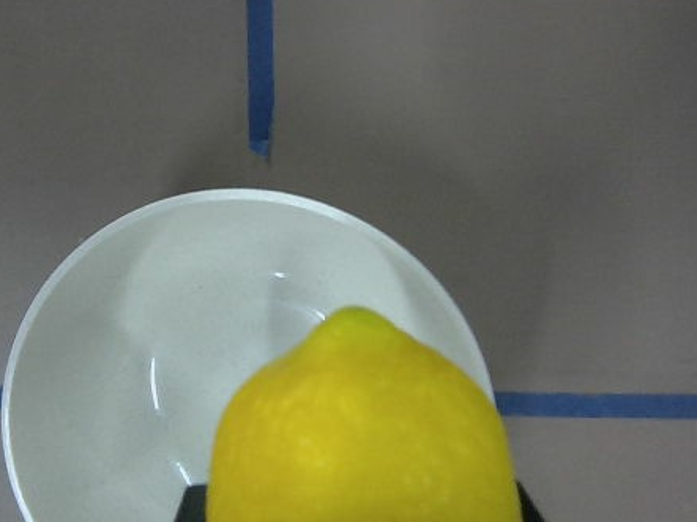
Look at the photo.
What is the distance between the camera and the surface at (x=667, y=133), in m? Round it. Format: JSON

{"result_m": 0.28}

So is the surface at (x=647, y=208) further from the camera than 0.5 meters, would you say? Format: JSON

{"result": false}

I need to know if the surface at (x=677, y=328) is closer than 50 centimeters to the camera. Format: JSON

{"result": true}

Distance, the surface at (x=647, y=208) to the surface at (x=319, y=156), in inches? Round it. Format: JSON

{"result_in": 5}

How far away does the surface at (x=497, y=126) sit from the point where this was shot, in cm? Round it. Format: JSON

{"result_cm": 28}

